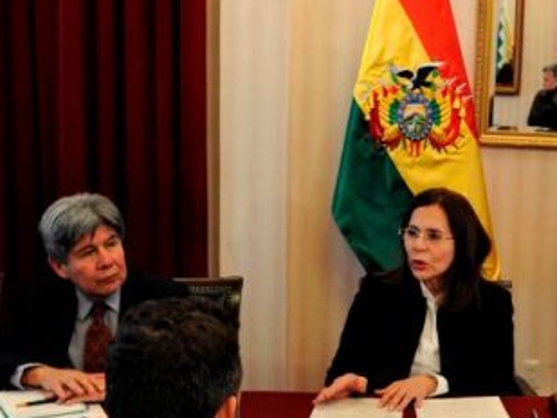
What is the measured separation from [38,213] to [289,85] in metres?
1.05

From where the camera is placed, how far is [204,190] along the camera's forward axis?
358cm

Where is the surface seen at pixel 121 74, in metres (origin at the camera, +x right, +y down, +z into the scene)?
(-0.57, -0.49, 3.56)

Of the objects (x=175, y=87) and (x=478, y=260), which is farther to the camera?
(x=175, y=87)

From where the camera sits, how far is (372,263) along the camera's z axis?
11.6 feet

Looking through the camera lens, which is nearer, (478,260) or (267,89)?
(478,260)

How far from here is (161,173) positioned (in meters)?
3.54

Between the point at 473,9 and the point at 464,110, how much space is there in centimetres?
47

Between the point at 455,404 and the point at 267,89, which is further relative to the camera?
the point at 267,89

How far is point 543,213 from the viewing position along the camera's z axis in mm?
3706

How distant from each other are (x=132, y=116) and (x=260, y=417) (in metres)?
1.70

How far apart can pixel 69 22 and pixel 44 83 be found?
25 centimetres

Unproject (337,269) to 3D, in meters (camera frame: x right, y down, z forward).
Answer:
(0.25, 0.25, 3.78)

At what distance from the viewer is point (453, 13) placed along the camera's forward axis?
3606 mm

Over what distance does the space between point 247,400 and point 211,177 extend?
159 cm

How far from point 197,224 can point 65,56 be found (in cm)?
76

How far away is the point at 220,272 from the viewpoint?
369 centimetres

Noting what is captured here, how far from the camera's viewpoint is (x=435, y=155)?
3417 mm

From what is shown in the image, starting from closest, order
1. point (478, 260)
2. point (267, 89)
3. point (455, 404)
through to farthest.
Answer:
point (455, 404), point (478, 260), point (267, 89)

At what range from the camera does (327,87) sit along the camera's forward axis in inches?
146

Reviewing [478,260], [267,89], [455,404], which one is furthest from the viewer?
[267,89]

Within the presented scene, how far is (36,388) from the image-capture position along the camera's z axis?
234cm

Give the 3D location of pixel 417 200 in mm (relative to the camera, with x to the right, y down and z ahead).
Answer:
(419, -25, 2740)
